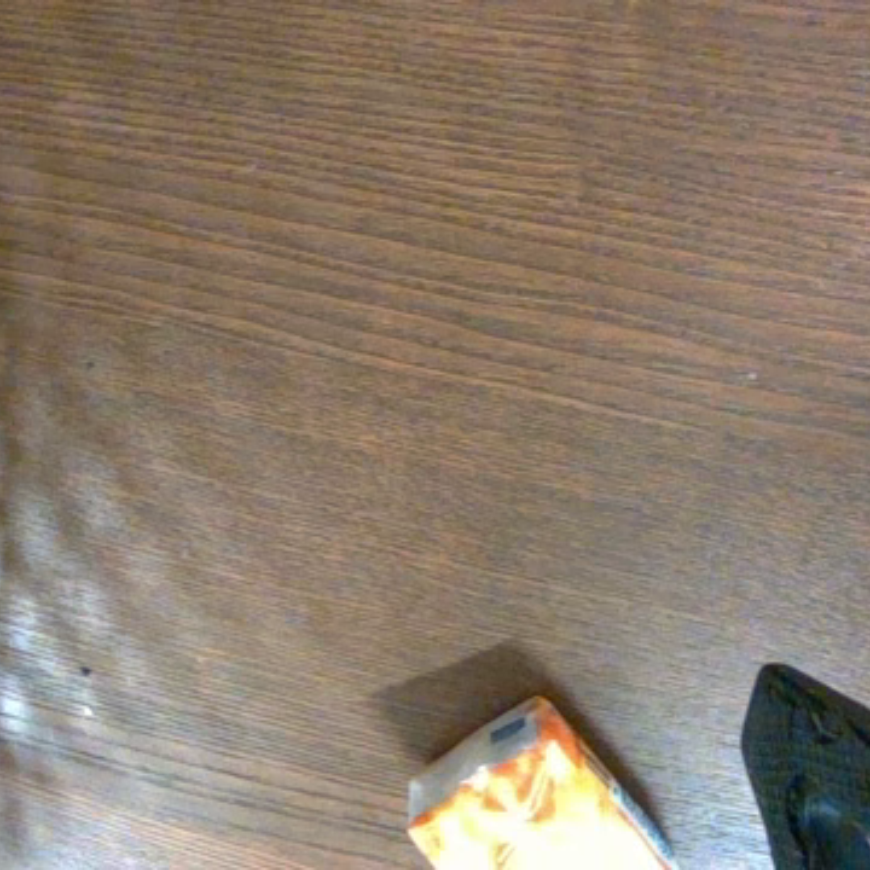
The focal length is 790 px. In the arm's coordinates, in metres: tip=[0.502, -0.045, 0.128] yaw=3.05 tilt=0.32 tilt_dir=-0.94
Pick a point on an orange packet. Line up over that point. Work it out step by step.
Orange packet: at (520, 805)
Where the gripper would land: (459, 456)
Error right in the image ≈ 0.023 m
Error up in the image ≈ -0.094 m
Image right, in the arm's axes = (cos(yaw), sin(yaw)) = (cos(3.05), sin(3.05)) = (-0.996, 0.091)
Image up, in the arm's axes = (-sin(yaw), cos(yaw)) = (-0.091, -0.996)
Move = error right × image right + error up × image up = 0.023 × (-0.996, 0.091) + (-0.094) × (-0.091, -0.996) = (-0.014, 0.096) m
New position = tip + move = (0.502, -0.045) + (-0.014, 0.096) = (0.488, 0.051) m
Distance to move = √((-0.014)² + 0.096²) = 0.097 m
Lined up before the move (within 0.02 m)? 0.097 ≥ 0.02, so no
